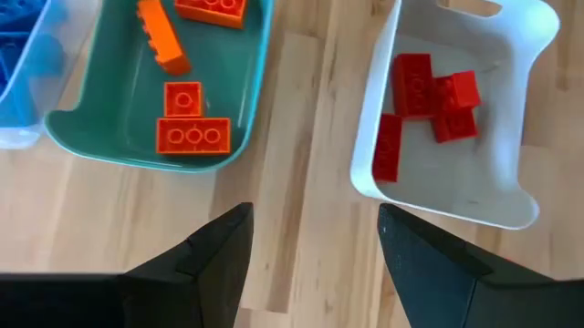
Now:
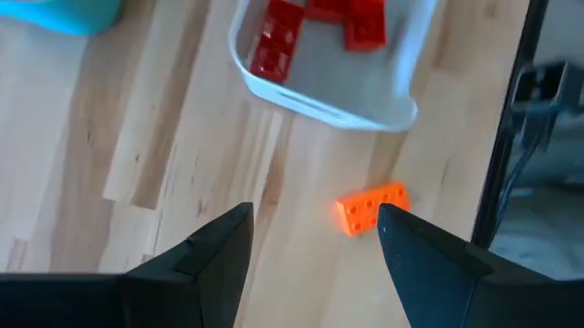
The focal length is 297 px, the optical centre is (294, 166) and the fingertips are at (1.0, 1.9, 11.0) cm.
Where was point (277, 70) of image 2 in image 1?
[389, 177]
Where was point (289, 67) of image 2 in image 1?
[397, 172]
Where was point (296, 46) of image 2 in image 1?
[399, 152]
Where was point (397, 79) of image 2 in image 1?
[499, 169]
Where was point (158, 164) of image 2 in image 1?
[286, 269]
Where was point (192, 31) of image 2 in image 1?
[303, 144]
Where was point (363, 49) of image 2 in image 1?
[453, 141]
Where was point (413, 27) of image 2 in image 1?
[502, 117]
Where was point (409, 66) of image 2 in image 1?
[511, 155]
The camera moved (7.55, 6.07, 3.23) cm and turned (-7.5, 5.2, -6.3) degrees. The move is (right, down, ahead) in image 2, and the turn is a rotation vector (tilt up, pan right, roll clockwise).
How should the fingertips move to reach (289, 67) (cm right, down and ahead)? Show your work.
In image 1: (397, 172)
Lens distortion: small
Corrected for the turn = (397, 172) rotated by (7.5, -5.2, 6.3) degrees = (369, 143)
Disparity in x = 369 − 289 = 80 px
Pixels from centre = 369 − 294 = 75 px
Depth = (focal length × move right − pixels from centre × move ahead) / disparity = (297 × 7.55 − 75 × 3.23) / 80 = (2242.35 − 242.25) / 80 = 2000.1 / 80 = 25.0 cm
Right of the camera = (x − centre x) × depth / focal length = (289 − 294) × 25.0 / 297 = -0.4 cm
Down from the camera = (y − centre y) × depth / focal length = (67 − 166) × 25.0 / 297 = -8.3 cm
From the fingertips = (right, down, depth) − fingertips = (-0.4, -8.3, 25.0) − (1.0, 1.9, 11.0) = (-1.4, -10.2, 14.0) cm
If I closed now, would that point be between the fingertips? no
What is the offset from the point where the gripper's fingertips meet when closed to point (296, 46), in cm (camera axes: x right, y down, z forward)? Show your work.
In image 1: (399, 152)
Lens distortion: small
Corrected for the turn = (399, 152) rotated by (7.5, -5.2, 6.3) degrees = (374, 124)
Disparity in x = 374 − 296 = 78 px
Pixels from centre = 374 − 294 = 80 px
Depth = (focal length × move right − pixels from centre × move ahead) / disparity = (297 × 7.55 − 80 × 3.23) / 78 = (2242.35 − 258.4) / 78 = 1983.95 / 78 = 25.4 cm
Right of the camera = (x − centre x) × depth / focal length = (296 − 294) × 25.4 / 297 = 0.2 cm
Down from the camera = (y − centre y) × depth / focal length = (46 − 166) × 25.4 / 297 = -10.3 cm
From the fingertips = (right, down, depth) − fingertips = (0.2, -10.3, 25.4) − (1.0, 1.9, 11.0) = (-0.8, -12.2, 14.4) cm
If I closed now, would that point be between the fingertips? no
